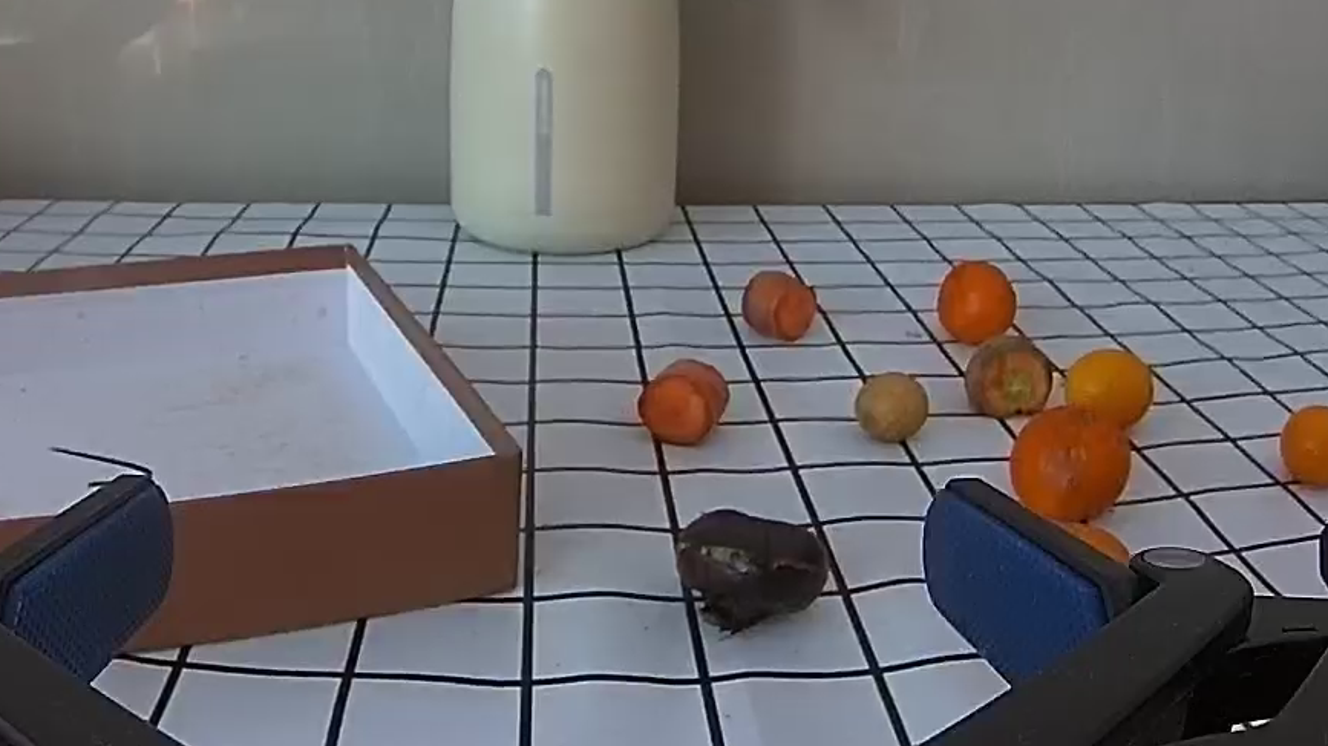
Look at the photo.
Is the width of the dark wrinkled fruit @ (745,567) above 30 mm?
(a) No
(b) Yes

(b)

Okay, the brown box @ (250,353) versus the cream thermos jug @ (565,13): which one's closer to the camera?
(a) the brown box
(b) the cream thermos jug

(a)

